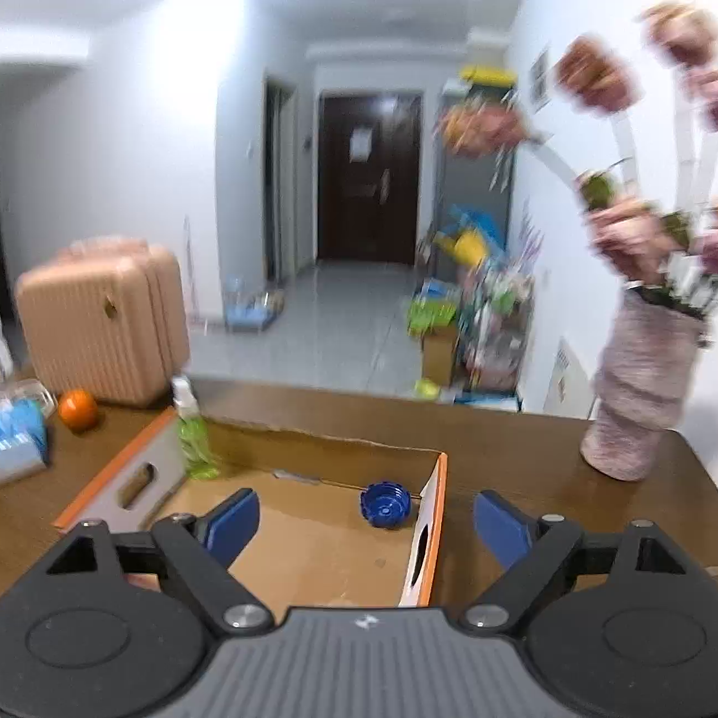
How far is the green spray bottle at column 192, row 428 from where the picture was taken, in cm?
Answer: approximately 42.0 cm
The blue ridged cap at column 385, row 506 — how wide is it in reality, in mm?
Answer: approximately 53 mm
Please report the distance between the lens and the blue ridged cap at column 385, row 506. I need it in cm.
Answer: approximately 40.9 cm
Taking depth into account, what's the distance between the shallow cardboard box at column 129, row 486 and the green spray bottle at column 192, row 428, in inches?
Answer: approximately 3.8 in
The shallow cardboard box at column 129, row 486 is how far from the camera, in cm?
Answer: approximately 37.8 cm
